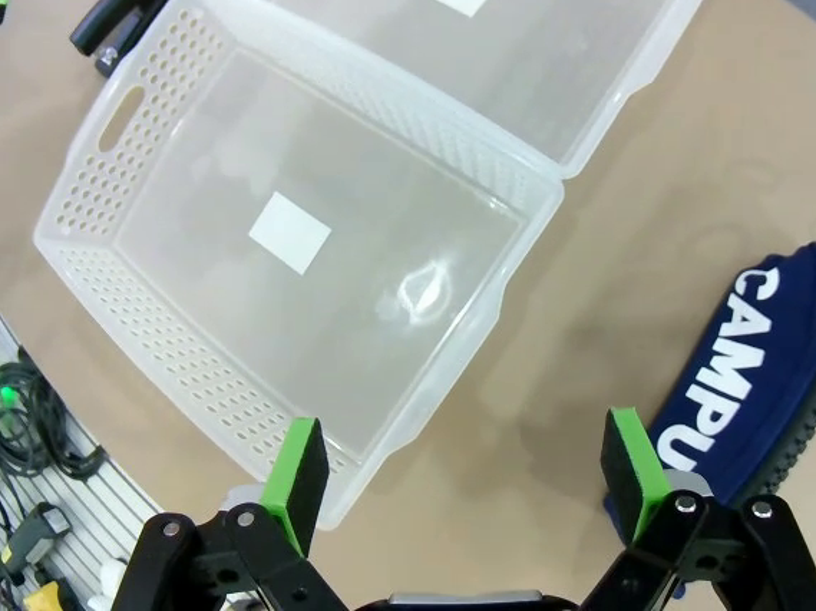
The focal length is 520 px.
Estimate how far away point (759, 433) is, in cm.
20.8
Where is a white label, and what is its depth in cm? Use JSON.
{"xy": [291, 234], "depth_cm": 33.0}
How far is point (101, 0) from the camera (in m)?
0.318
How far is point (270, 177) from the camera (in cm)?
33.5
